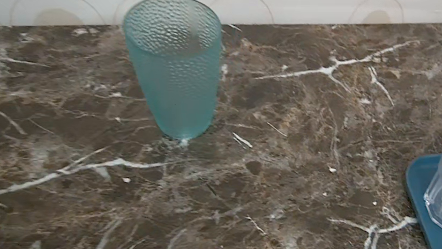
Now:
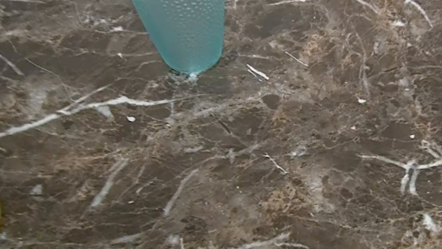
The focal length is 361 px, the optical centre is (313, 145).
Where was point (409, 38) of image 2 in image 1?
[374, 115]
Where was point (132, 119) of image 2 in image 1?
[127, 180]
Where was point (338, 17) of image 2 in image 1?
[314, 93]
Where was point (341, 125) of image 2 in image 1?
[314, 191]
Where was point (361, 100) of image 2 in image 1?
[332, 169]
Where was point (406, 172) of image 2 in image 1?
[369, 235]
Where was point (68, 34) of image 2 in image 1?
[70, 97]
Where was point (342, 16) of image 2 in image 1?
[317, 92]
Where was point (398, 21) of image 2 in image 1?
[365, 99]
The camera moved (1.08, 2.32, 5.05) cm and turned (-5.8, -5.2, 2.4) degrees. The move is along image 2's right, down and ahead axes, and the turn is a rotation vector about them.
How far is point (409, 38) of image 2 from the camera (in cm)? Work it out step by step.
In image 1: (374, 115)
Lens distortion: small, but non-square pixels can throw off triangulation
Depth by eye ≈ 39.5 cm
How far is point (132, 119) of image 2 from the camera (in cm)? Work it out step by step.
In image 1: (127, 180)
Lens distortion: small
Without the rotation = (127, 180) rotated by (5.8, 5.2, -2.4) degrees = (168, 149)
Disparity in x = 168 - 132 = 36 px
Pixels from centre = 168 - 313 = -145 px
Depth = (focal length · move right - pixels from centre · move ahead) / disparity = (361 · 1.08 - (-145) · 5.05) / 36 = (389.88 - (-732.25)) / 36 = 1122.13 / 36 = 31.2 cm
